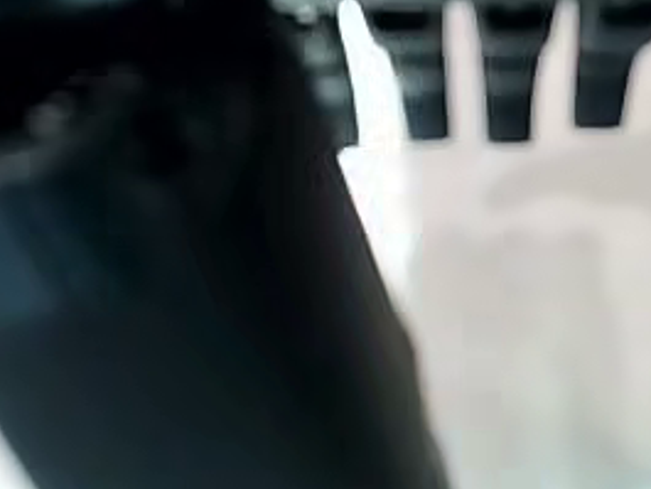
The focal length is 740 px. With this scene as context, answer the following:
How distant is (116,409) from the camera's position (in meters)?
0.074

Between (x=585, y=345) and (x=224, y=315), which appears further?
(x=585, y=345)

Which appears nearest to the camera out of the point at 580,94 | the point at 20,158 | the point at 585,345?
the point at 20,158

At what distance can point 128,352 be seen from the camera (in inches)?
2.80

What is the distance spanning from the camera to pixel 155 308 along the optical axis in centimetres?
6.9

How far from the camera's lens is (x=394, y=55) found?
130mm

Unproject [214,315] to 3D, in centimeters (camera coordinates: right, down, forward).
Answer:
(-0.9, 0.6, 7.2)

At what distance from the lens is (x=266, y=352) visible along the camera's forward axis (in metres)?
0.075

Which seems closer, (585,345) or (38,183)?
(38,183)

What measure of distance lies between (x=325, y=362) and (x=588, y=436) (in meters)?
0.169

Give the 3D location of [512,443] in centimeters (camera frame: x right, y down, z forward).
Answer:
(5.7, 6.1, 22.9)

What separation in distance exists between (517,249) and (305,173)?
0.513 feet

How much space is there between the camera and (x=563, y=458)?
22.7 centimetres

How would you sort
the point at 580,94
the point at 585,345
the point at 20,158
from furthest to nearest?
the point at 585,345
the point at 580,94
the point at 20,158

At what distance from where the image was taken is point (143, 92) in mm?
65

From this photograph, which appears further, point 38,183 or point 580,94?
point 580,94

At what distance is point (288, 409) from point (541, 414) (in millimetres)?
164

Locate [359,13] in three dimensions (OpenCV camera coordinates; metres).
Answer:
(0.005, -0.038, 0.121)

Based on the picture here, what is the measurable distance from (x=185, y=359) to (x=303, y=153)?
0.021 m

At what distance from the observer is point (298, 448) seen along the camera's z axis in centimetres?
8.1

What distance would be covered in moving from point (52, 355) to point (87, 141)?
0.76 inches

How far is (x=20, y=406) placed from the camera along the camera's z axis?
0.074 meters
